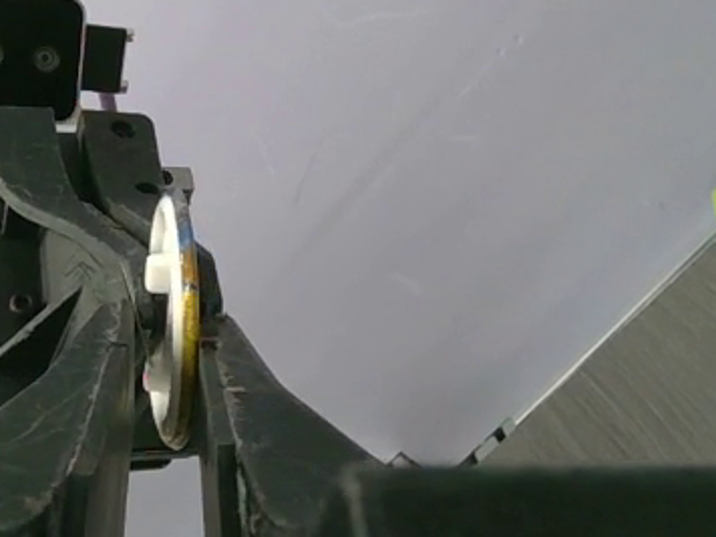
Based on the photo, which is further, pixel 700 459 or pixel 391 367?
pixel 391 367

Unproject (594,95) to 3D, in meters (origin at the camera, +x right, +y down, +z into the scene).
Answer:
(0.161, -0.122, 0.651)

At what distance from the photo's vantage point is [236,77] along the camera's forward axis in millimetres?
615

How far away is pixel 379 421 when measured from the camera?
73.4cm

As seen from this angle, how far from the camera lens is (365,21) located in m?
0.613

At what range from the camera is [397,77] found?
630 mm

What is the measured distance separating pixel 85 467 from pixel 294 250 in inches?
23.26

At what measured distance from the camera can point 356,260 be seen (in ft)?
2.227

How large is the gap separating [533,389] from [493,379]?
0.033 metres

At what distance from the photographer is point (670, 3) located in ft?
2.080

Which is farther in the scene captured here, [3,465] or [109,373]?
[109,373]

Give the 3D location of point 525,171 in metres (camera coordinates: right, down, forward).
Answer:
(0.117, -0.071, 0.667)

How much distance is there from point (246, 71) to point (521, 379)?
0.328 m

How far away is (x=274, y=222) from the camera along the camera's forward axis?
2.162 ft

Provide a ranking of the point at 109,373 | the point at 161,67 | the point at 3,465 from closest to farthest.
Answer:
the point at 3,465
the point at 109,373
the point at 161,67

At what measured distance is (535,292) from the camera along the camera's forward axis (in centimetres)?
70.3

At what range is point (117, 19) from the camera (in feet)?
1.934

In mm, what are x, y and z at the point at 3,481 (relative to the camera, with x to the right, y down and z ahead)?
(-32, 19, 74)

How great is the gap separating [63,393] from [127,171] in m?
0.139

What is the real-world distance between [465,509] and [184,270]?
11.1 centimetres

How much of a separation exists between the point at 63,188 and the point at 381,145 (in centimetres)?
45.1

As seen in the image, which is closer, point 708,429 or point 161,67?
point 708,429

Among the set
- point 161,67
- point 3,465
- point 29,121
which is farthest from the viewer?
point 161,67
